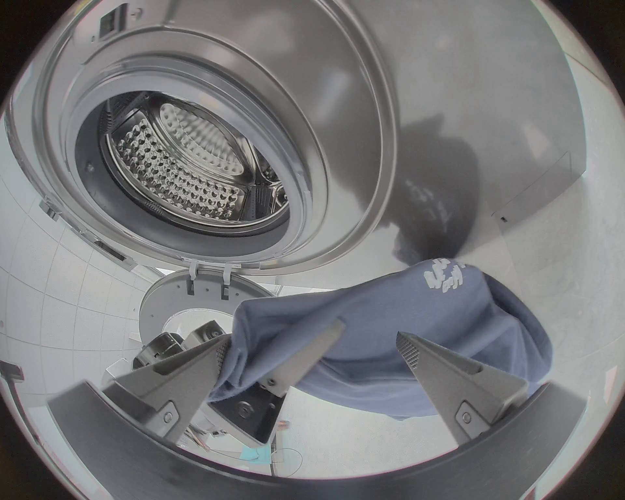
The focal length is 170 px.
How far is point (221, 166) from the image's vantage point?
17.21 inches

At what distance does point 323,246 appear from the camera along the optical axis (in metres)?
0.257

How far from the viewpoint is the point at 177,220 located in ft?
0.928

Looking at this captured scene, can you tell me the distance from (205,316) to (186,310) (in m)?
0.046

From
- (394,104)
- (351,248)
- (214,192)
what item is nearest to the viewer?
(394,104)

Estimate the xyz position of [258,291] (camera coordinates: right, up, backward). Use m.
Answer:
(-0.119, -0.091, -0.352)

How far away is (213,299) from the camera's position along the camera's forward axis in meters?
0.318

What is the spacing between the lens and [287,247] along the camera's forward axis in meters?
0.245

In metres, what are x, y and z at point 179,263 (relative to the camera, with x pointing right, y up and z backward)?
(-0.305, -0.030, -0.326)

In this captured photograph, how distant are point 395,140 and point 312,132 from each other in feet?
0.171

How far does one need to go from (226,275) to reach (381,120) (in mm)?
357

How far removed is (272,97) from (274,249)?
203 millimetres

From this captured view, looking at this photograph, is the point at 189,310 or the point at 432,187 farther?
the point at 189,310

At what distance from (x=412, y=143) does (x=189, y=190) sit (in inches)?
20.74

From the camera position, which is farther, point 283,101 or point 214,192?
point 214,192

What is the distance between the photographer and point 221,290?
0.321 metres

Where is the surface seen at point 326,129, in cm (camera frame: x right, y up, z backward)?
(0.8, 7.6, -9.3)

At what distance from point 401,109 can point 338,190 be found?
0.084 metres

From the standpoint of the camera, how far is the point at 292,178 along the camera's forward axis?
12.5 cm

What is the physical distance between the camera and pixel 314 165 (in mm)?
120

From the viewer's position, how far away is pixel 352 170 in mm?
122

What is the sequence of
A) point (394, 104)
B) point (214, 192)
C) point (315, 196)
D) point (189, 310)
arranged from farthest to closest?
1. point (214, 192)
2. point (189, 310)
3. point (315, 196)
4. point (394, 104)

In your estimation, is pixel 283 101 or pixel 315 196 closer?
pixel 283 101
